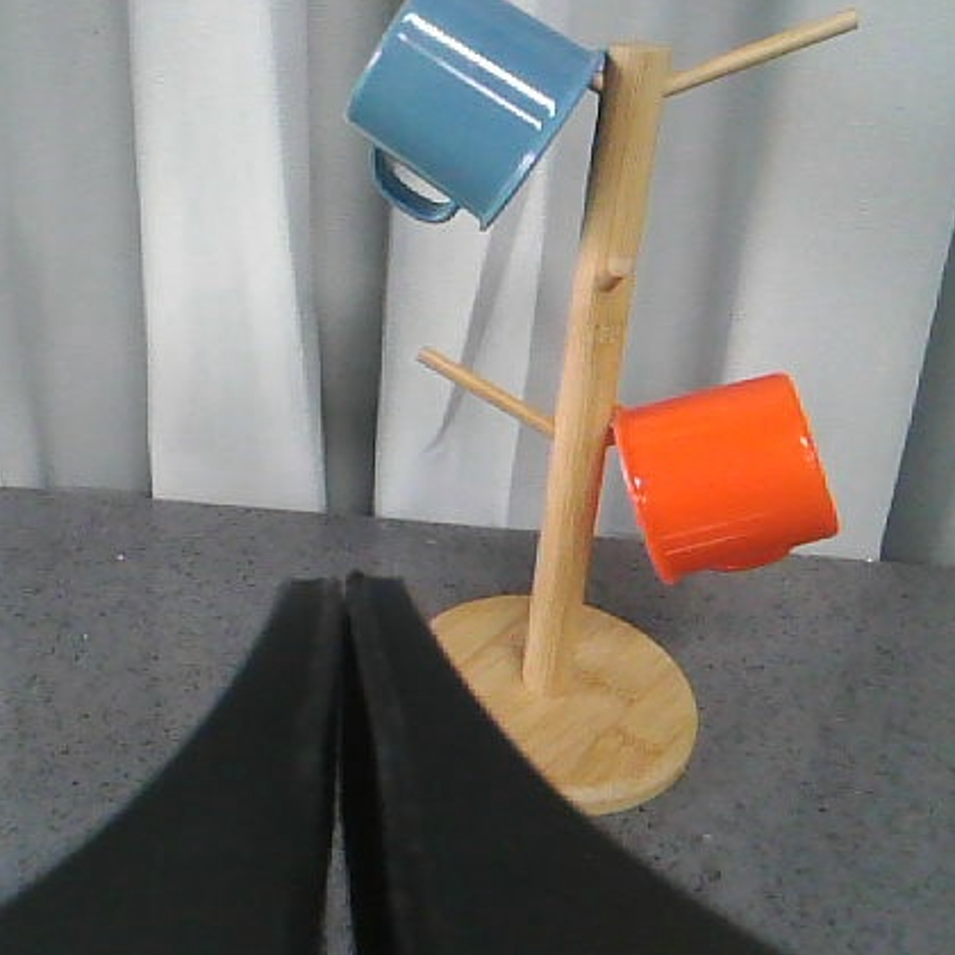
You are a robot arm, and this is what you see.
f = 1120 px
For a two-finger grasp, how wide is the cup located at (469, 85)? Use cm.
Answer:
6.7
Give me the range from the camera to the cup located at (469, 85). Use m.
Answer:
0.374
